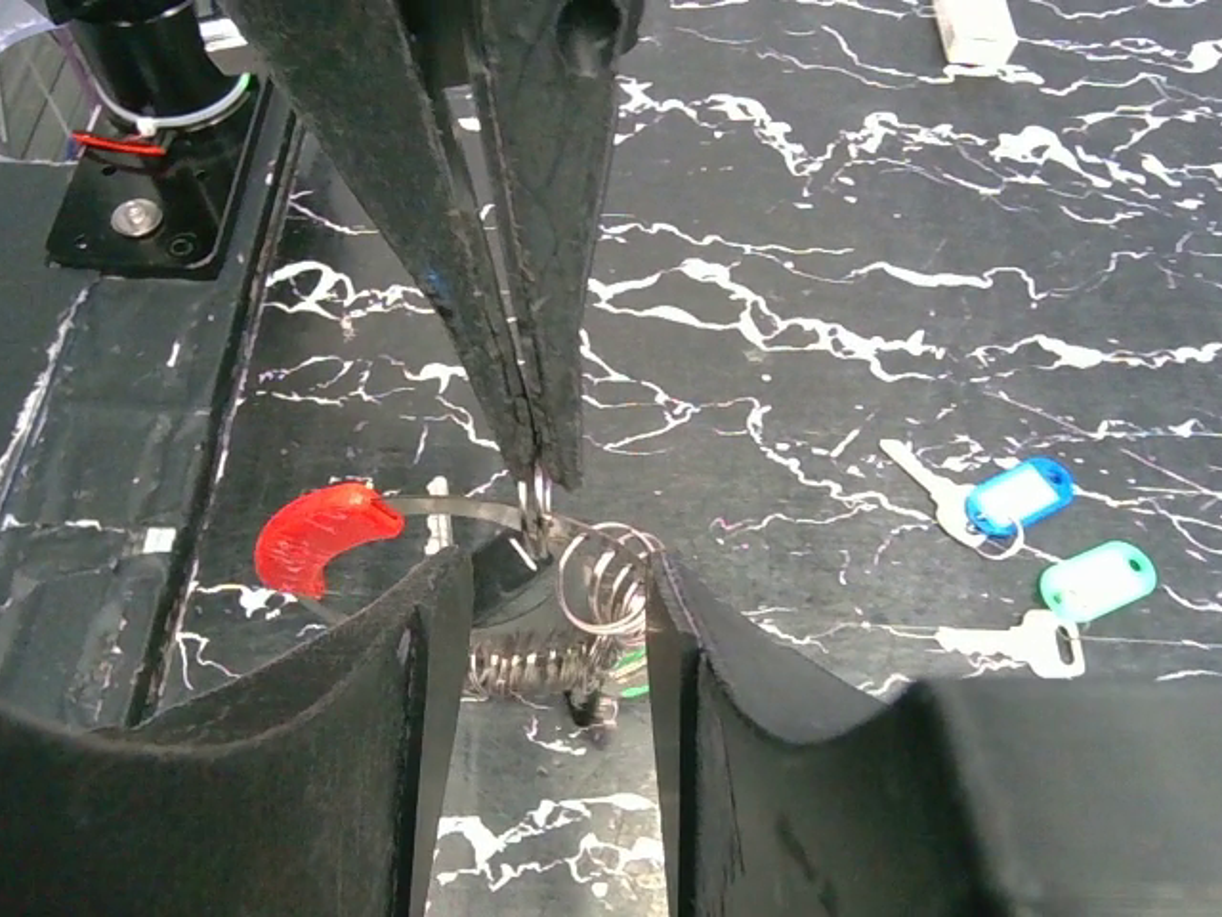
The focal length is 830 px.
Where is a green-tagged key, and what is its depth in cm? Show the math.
Pixel: (1104, 577)
Edge pixels: (1086, 552), (1111, 613)
Size in pixels = sqrt((1111 - 1086)**2 + (613 - 552)**2) = 66 px
Actual size ~ 2.3 cm
Depth = focal length * actual size / size in pixels = 830 * 2.3 / 66 = 28.9 cm
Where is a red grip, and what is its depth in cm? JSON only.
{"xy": [340, 516], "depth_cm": 17.7}
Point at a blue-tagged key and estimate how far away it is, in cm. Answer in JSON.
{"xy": [1026, 491], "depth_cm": 31.9}
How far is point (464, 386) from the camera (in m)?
0.327
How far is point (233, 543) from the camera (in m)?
0.293
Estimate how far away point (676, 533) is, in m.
0.306
